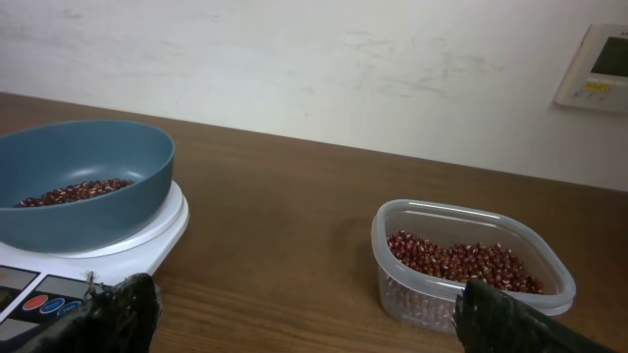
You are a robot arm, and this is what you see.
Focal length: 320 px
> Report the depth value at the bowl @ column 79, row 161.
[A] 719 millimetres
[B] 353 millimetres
B
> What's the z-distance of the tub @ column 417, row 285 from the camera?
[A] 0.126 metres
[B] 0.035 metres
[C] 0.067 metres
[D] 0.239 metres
D
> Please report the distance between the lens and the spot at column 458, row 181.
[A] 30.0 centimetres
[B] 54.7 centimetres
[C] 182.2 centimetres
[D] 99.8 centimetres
B
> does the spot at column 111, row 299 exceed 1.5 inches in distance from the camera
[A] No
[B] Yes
B
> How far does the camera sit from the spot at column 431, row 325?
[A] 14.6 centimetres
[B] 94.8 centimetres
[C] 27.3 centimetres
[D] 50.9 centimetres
C
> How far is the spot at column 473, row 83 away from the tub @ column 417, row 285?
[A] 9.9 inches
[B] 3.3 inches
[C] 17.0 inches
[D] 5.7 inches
C
